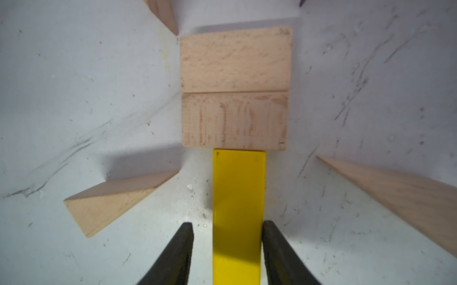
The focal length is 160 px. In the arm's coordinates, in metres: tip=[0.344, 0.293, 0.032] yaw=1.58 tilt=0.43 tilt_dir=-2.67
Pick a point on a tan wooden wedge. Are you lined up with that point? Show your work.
Tan wooden wedge: at (111, 200)
Spot straight below the gripper: (226, 231)
Error right in the picture ≈ -0.065 m
Error up in the picture ≈ 0.019 m
Picture right, in the arm's axes = (cos(yaw), sin(yaw)) = (cos(1.58), sin(1.58)) = (-0.009, 1.000)
Picture up, in the arm's axes = (-sin(yaw), cos(yaw)) = (-1.000, -0.009)
Move = error right × picture right + error up × picture up = -0.065 × (-0.009, 1.000) + 0.019 × (-1.000, -0.009) = (-0.018, -0.065) m
New position = tip + move = (0.344, 0.293) + (-0.018, -0.065) = (0.326, 0.228) m
Length of the move = √((-0.018)² + (-0.065)²) = 0.067 m
Lined up (within 0.02 m)? 0.067 ≥ 0.02, so no
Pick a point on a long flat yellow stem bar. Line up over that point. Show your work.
Long flat yellow stem bar: at (238, 197)
Spot straight below the gripper: (226, 231)
Error right in the picture ≈ 0.006 m
Error up in the picture ≈ 0.021 m
Picture right, in the arm's axes = (cos(yaw), sin(yaw)) = (cos(1.58), sin(1.58)) = (-0.009, 1.000)
Picture up, in the arm's axes = (-sin(yaw), cos(yaw)) = (-1.000, -0.009)
Move = error right × picture right + error up × picture up = 0.006 × (-0.009, 1.000) + 0.021 × (-1.000, -0.009) = (-0.021, 0.006) m
New position = tip + move = (0.344, 0.293) + (-0.021, 0.006) = (0.323, 0.299) m
Length of the move = √((-0.021)² + 0.006²) = 0.022 m
Lined up already (within 0.02 m)? 0.022 ≥ 0.02, so no
